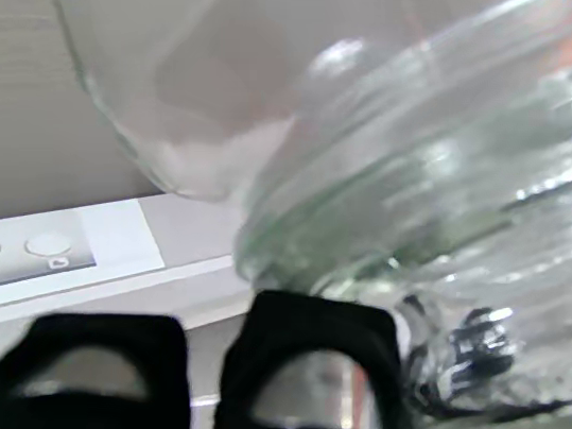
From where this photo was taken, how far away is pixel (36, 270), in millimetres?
around 379 millimetres
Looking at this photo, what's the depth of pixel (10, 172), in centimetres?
around 33.8 centimetres
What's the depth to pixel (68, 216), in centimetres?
around 40.5 centimetres
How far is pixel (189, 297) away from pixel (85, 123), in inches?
around 5.4 inches
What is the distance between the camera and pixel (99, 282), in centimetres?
around 38.5 centimetres
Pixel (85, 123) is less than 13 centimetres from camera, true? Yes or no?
no
